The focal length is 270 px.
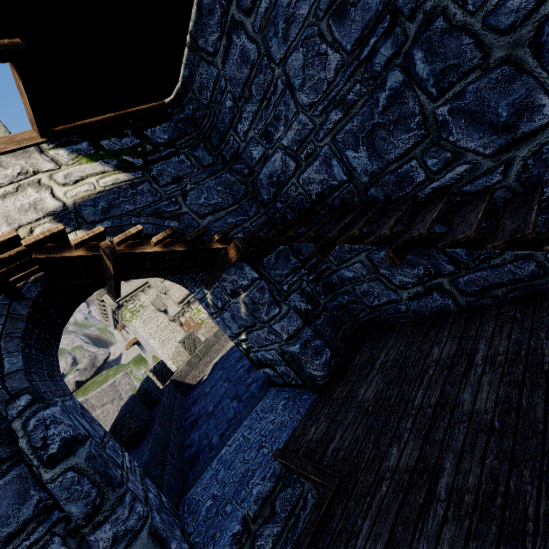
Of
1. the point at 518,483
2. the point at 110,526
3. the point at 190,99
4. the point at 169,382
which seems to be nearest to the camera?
the point at 518,483

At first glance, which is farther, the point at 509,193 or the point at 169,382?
the point at 169,382

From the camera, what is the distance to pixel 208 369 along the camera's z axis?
14.2 meters

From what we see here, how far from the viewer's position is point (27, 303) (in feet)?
10.8

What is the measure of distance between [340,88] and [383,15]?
76cm

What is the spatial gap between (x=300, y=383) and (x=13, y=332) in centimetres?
438

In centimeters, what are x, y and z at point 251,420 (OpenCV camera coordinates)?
(-48, 310, 582)

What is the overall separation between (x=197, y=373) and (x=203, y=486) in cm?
954

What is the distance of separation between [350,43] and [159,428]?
8428 mm

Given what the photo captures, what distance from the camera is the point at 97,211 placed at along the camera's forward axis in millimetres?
4074

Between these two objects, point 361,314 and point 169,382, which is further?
point 169,382

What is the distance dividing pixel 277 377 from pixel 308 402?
1.18m

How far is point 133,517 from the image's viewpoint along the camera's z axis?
3025 millimetres

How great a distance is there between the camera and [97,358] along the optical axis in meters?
72.0

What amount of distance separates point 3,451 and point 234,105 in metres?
5.43

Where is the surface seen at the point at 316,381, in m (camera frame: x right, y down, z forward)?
(0.75, 1.88, 4.84)

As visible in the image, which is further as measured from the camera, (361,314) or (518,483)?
(361,314)

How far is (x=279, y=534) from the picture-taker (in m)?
3.84

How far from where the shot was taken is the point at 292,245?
5.45m

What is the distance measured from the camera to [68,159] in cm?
411

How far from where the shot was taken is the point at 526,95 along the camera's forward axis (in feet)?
8.16

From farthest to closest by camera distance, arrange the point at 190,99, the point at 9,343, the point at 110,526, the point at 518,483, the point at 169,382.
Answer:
1. the point at 169,382
2. the point at 190,99
3. the point at 9,343
4. the point at 110,526
5. the point at 518,483

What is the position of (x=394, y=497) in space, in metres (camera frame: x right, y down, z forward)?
(1.10, 2.06, 2.53)
